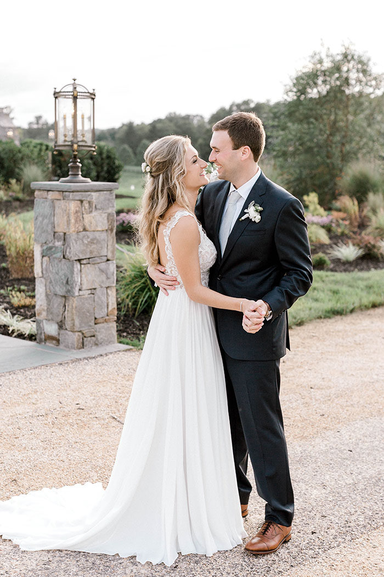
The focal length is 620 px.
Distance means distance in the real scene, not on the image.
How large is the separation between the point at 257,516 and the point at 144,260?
4795mm

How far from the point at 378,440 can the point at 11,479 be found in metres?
2.33

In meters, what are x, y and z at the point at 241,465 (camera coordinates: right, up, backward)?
(0.24, -0.88, -3.08)

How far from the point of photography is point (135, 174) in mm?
19906

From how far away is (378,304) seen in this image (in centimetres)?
858

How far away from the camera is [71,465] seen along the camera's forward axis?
363 cm

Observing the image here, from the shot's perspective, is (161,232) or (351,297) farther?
(351,297)

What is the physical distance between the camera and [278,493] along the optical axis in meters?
2.79

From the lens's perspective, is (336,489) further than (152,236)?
Yes

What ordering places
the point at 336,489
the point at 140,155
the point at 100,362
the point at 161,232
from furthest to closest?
1. the point at 140,155
2. the point at 100,362
3. the point at 336,489
4. the point at 161,232

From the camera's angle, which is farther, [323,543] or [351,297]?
[351,297]

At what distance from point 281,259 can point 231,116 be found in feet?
2.14

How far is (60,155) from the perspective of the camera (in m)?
16.4

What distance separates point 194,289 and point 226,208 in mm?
417

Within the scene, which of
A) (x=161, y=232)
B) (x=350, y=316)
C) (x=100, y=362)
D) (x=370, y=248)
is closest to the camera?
(x=161, y=232)

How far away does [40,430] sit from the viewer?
13.5ft

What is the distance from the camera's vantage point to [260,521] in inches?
121

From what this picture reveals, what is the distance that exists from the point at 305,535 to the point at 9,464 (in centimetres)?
175

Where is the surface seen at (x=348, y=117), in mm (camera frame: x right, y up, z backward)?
(4527, 4923, -18016)

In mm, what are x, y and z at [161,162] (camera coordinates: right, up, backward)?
(-133, 548, -2715)

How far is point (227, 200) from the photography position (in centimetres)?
287

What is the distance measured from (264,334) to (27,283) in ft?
21.5

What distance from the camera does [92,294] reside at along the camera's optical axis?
5.95 metres
